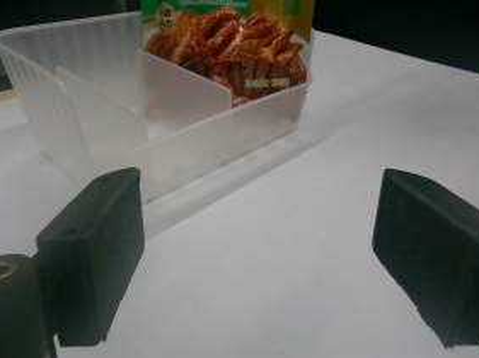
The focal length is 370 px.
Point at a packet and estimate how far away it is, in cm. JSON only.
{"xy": [237, 40], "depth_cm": 33.2}
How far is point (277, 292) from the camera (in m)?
0.212
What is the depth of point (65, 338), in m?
0.078
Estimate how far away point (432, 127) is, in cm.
40.0
